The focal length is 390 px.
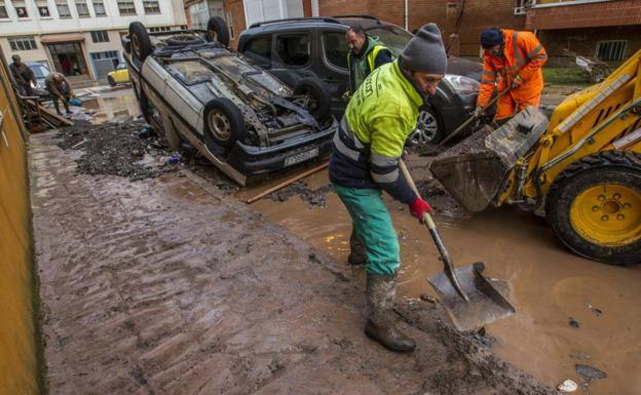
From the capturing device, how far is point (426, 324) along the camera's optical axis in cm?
274

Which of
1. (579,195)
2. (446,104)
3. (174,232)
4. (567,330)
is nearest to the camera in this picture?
(567,330)

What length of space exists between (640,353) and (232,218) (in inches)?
151

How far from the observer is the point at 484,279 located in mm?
2617

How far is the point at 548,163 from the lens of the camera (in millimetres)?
3357

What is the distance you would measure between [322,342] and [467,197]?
1.97 metres

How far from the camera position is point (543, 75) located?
36.2ft

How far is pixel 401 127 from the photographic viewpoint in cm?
222

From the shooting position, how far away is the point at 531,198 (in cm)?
356

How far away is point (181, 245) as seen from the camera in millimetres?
4074

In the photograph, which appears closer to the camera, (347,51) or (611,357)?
(611,357)

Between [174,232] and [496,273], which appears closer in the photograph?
[496,273]

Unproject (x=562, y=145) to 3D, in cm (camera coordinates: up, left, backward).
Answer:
(45, -212, -339)

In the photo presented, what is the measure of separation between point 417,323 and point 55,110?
15.4m

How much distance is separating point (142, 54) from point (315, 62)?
300 cm

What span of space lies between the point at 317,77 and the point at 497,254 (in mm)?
4527

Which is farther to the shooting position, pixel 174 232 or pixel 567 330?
pixel 174 232

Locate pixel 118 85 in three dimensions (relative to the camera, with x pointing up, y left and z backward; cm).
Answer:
(712, 1282, -2452)

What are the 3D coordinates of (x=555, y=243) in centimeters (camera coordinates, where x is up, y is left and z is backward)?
(-43, -218, -357)

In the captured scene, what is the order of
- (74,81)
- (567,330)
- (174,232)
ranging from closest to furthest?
(567,330) < (174,232) < (74,81)

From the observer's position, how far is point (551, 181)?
134 inches

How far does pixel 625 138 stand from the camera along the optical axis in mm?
3100

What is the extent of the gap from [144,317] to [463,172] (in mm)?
2971
